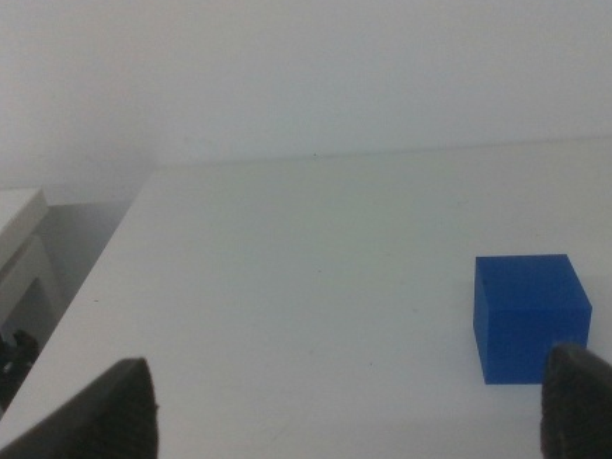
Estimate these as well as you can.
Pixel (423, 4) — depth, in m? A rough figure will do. 0.56 m
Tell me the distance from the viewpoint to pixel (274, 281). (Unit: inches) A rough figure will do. 18 in
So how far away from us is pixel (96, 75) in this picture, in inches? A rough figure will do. 24 in
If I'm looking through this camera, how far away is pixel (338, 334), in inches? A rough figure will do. 15 in
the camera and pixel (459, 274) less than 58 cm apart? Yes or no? Yes
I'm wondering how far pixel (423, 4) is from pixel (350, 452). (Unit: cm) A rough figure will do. 41 cm
